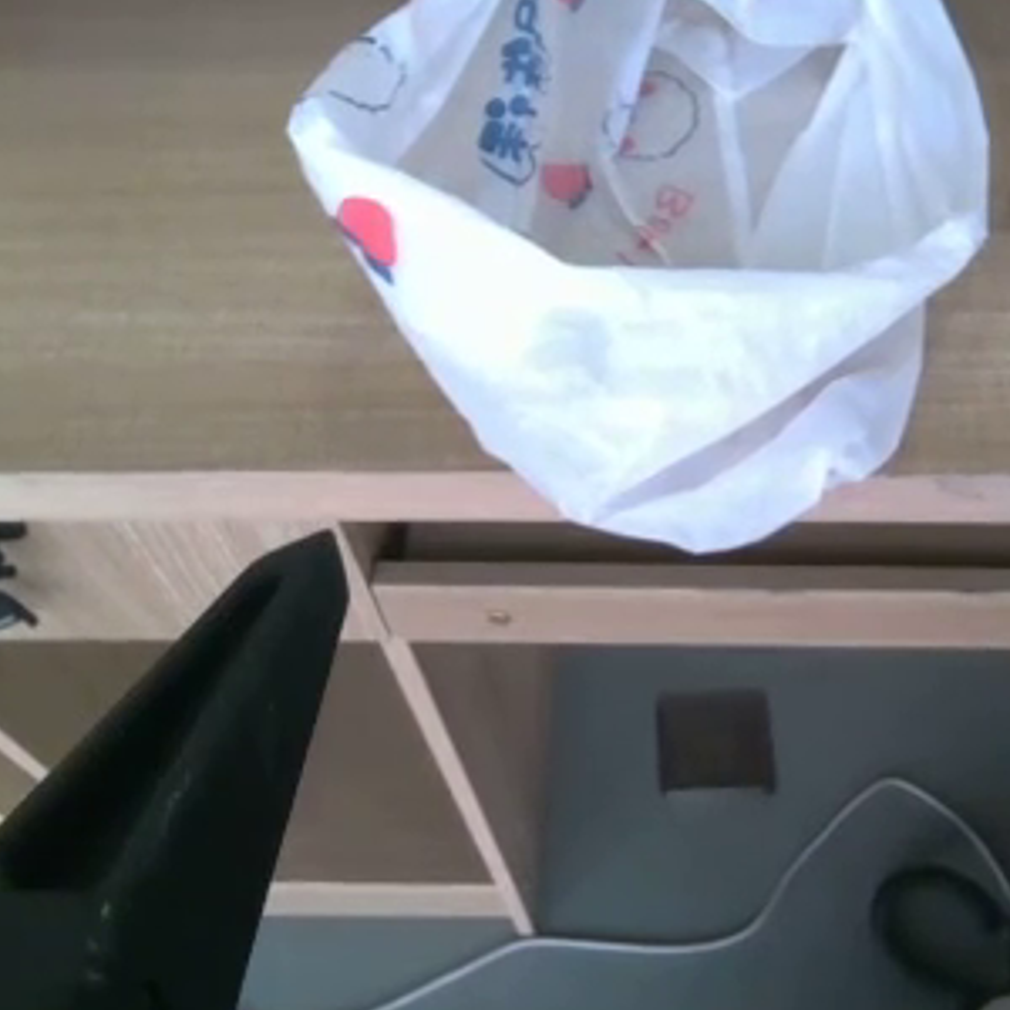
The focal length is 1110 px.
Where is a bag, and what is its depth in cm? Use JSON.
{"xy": [648, 173], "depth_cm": 50.2}
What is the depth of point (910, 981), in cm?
99.3
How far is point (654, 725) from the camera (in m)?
1.130
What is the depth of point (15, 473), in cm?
41.5
